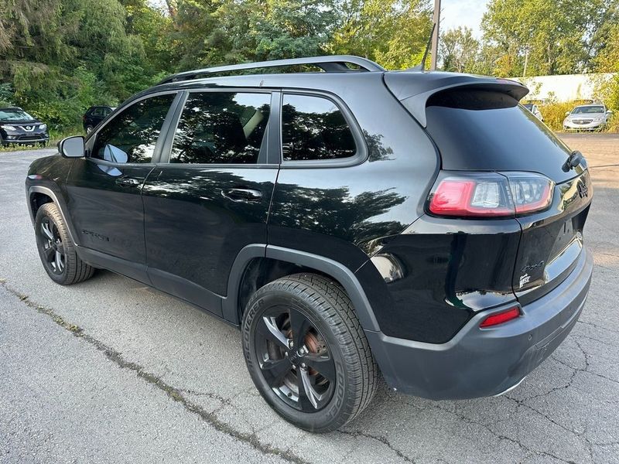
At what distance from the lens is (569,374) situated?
8.63ft

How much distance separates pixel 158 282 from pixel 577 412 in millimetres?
2680

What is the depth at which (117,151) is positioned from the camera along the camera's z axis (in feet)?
10.5

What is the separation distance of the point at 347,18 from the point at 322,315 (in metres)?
35.6

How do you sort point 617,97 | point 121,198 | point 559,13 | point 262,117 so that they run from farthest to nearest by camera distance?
point 559,13 → point 617,97 → point 121,198 → point 262,117

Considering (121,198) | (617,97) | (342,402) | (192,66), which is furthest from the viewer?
(192,66)

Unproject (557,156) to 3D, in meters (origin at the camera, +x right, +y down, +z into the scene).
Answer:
(1.26, -0.38, 2.15)

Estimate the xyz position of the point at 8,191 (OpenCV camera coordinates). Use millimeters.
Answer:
(-6100, -822, 8570)

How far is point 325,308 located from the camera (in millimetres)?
1979

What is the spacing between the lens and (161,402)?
2412 mm

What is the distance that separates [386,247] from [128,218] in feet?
6.72

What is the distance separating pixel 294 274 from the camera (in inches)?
87.1

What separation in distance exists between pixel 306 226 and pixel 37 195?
3382 mm

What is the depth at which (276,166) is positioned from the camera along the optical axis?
2.21 m

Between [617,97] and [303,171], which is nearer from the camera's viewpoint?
[303,171]

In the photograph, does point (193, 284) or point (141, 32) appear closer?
point (193, 284)

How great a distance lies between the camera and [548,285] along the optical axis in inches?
74.8

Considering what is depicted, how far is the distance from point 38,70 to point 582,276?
25.5 meters

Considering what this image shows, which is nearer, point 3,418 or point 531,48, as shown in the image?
point 3,418

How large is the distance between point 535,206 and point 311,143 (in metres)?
1.06

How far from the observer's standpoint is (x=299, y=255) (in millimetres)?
2064

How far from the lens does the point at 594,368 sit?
2.69 m

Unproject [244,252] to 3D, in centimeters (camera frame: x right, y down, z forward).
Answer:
(-35, 11, 231)
